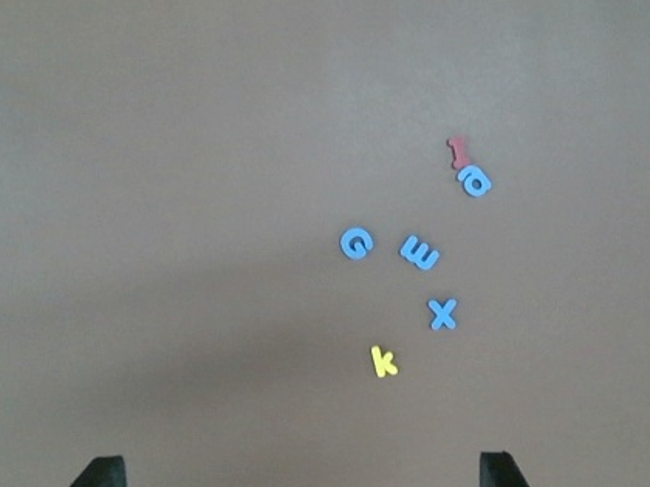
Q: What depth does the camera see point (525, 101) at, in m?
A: 0.601 m
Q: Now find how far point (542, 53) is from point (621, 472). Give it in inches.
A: 18.1 in
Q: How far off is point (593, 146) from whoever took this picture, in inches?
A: 23.7 in
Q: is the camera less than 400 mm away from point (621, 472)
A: No
